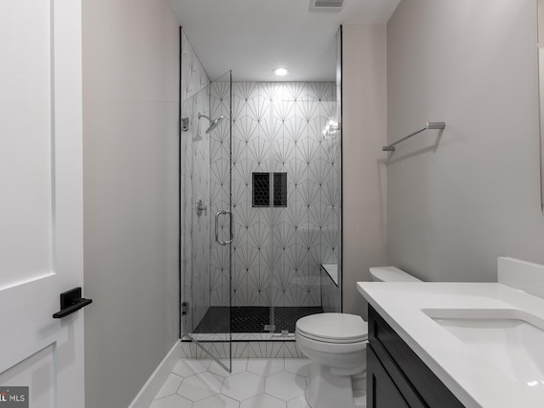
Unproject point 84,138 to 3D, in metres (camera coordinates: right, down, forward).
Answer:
(-0.72, -0.26, 1.13)

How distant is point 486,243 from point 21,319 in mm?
1581

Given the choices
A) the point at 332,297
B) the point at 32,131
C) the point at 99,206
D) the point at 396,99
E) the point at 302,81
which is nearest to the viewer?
the point at 32,131

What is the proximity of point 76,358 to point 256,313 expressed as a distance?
79.3 inches

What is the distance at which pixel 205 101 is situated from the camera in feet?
7.54

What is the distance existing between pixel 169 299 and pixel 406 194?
1.79 m

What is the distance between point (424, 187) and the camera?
1.72 m

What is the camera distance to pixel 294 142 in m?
2.74

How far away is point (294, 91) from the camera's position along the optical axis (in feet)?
10.2

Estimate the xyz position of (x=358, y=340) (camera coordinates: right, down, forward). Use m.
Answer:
(0.47, 0.75, 1.63)

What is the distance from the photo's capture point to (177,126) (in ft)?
7.36

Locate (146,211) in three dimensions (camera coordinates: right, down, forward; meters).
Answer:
(-0.73, 0.04, 1.71)

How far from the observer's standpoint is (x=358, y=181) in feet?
7.50

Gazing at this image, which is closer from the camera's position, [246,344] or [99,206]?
[99,206]

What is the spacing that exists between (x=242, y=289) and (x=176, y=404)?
4.33 ft

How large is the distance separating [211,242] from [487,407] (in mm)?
1920

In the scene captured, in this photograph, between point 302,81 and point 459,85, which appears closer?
point 459,85

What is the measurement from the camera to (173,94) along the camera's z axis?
7.06ft

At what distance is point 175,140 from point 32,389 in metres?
1.74

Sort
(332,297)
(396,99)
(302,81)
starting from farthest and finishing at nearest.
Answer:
1. (302,81)
2. (332,297)
3. (396,99)

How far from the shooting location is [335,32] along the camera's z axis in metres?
2.37

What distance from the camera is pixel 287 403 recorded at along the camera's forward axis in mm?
1788

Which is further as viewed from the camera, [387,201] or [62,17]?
[387,201]
